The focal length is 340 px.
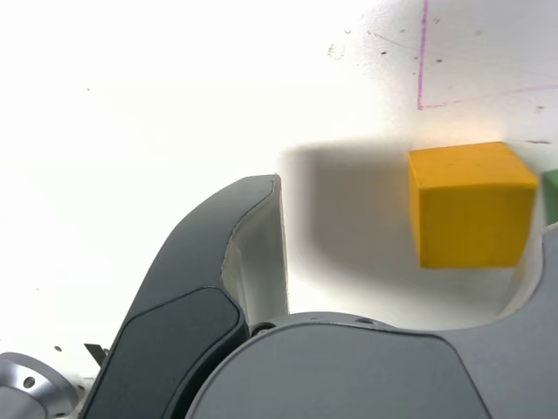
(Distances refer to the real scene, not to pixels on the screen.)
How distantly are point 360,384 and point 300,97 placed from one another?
137mm

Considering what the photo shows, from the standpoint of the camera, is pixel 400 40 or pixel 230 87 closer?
pixel 400 40

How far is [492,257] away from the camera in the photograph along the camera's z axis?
0.431 feet

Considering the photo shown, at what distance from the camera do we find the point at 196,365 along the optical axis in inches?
2.36

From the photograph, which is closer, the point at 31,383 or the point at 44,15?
the point at 44,15

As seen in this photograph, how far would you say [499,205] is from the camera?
12.1 centimetres

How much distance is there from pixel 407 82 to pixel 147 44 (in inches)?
4.93

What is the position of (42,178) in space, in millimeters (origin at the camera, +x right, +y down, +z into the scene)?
(-161, -21, 228)

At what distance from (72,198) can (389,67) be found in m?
0.214

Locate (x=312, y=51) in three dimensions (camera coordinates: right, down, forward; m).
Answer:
(0.015, -0.070, 0.152)

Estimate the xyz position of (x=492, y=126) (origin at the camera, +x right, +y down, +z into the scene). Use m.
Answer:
(0.094, -0.037, 0.151)

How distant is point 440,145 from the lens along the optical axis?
0.160 metres

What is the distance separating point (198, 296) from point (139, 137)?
0.150m

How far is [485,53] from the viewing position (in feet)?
0.451

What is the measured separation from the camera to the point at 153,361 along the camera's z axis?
0.202 feet

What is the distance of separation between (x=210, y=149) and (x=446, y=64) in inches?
4.74

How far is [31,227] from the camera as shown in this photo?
0.843ft

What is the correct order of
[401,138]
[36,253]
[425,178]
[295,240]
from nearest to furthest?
[425,178] → [401,138] → [295,240] → [36,253]

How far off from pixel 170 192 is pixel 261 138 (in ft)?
0.231

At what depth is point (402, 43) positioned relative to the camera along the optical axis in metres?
0.142

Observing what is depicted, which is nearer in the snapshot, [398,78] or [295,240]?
[398,78]

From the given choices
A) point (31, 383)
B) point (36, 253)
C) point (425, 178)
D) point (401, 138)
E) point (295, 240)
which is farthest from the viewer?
point (31, 383)

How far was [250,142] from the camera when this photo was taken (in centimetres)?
18.1
